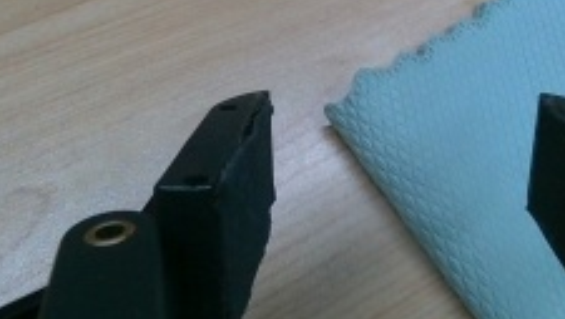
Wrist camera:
Compute the depth of point 119,229 in camera coordinates.
About 71 mm

Of the two, point 312,6 and point 480,184, which one is farther back?
Point 312,6

I'm wondering how far point 204,91 is from point 312,6.
About 43 mm

What distance is point 495,172 from the camera at?
About 144 mm

